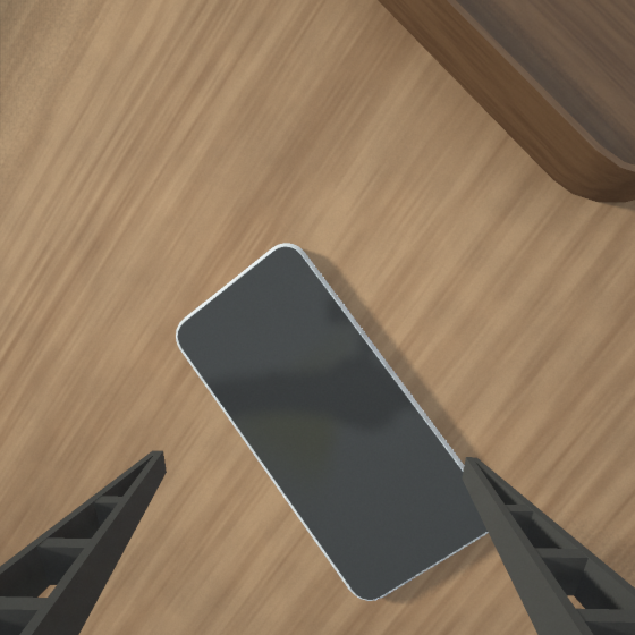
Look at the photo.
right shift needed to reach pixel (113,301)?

no

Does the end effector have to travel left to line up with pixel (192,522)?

yes

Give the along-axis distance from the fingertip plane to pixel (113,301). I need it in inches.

around 3.5 in

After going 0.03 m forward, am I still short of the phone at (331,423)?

yes

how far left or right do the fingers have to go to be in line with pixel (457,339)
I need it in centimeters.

right: 6.4 cm

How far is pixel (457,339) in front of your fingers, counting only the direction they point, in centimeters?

around 6.2 cm

